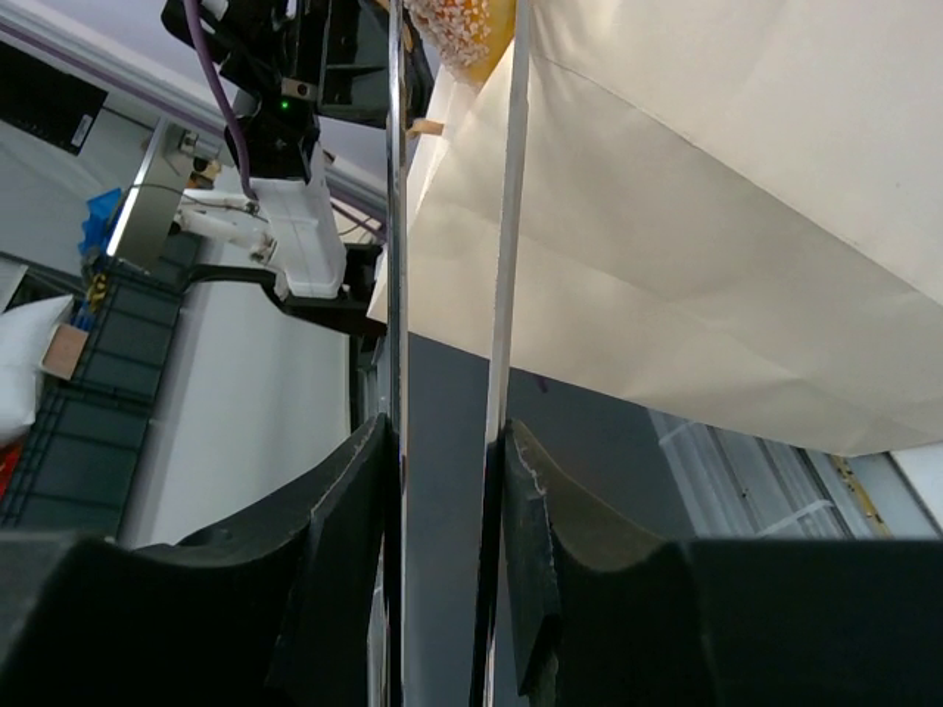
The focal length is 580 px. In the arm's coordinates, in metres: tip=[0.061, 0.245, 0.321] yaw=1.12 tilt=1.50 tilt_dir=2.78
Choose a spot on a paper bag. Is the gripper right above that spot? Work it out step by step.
Paper bag: pixel (731, 261)
Going straight down, the gripper lands at: (927, 585)
Error right in the picture ≈ 0.043 m, after correcting for the viewing angle (in raw pixels, the point is left of the landing spot)
Error up in the picture ≈ 0.078 m
Picture right, in the arm's axes = (cos(yaw), sin(yaw)) = (cos(1.12), sin(1.12)) = (0.436, 0.900)
Picture up, in the arm's axes = (-sin(yaw), cos(yaw)) = (-0.900, 0.436)
Move = error right · picture right + error up · picture up = 0.043 · (0.436, 0.900) + 0.078 · (-0.900, 0.436) = (-0.051, 0.073) m
Goal = tip + move = (0.061, 0.245) + (-0.051, 0.073) = (0.010, 0.318) m
Distance to move = √((-0.051)² + 0.073²) = 0.089 m
Lined up (within 0.02 m)? 0.089 ≥ 0.02, so no
